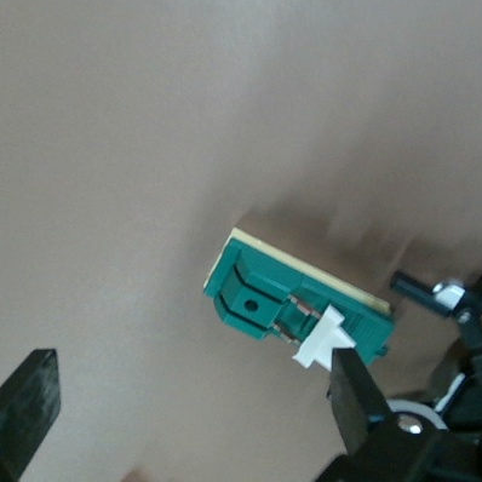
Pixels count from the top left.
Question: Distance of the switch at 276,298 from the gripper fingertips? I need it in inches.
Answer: ~5 in

